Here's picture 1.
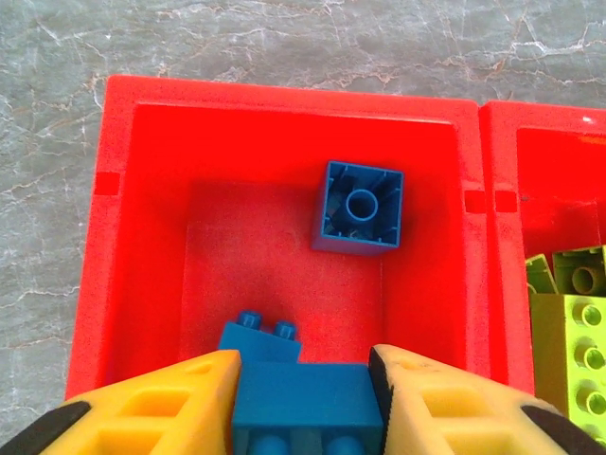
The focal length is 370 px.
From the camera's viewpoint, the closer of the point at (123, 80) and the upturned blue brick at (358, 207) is the point at (123, 80).
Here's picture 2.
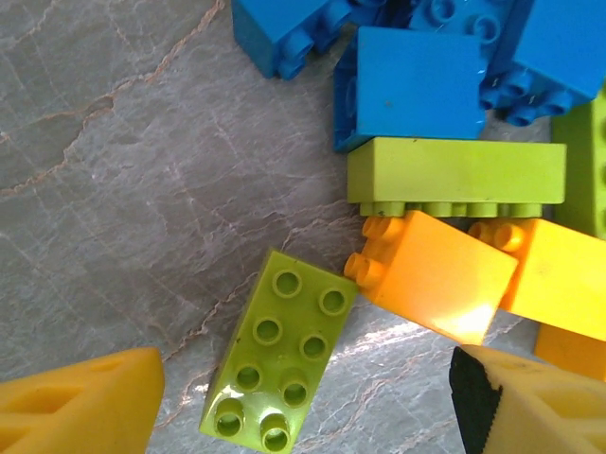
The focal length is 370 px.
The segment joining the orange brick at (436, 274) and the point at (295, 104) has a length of three inches.
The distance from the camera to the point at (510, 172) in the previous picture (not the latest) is five inches.
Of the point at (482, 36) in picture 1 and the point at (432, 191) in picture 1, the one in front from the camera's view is the point at (432, 191) in picture 1.
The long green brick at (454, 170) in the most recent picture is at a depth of four inches.
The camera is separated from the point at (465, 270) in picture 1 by four inches.
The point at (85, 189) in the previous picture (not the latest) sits seven inches from the camera.
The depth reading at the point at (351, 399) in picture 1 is three inches.
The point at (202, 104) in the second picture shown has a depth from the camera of five inches.
